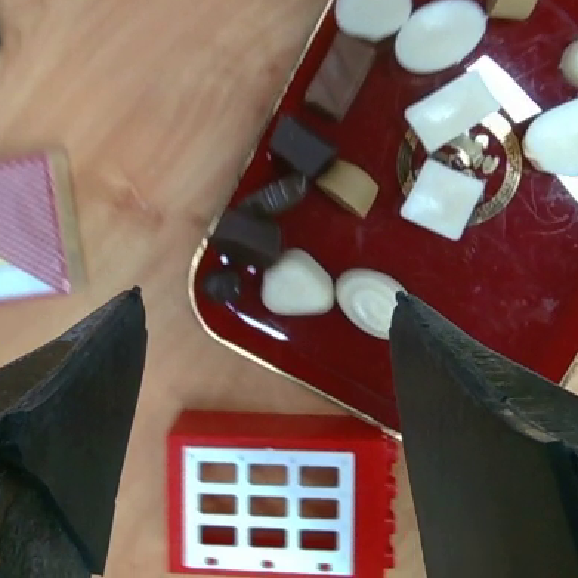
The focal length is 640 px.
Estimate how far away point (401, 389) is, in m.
0.14
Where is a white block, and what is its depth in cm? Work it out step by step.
Pixel: (447, 192)
Endpoints: (414, 185), (471, 213)
Span in the image = √((471 − 414)² + (213 − 185)²) = 64 px
True span ≈ 2.7 cm
Distance = focal length × true span ÷ span in the image = 640 × 2.7 ÷ 64 = 27.0 cm
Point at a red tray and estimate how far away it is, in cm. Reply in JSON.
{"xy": [525, 281], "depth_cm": 28.9}
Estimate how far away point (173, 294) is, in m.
0.30
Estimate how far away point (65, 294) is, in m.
0.29
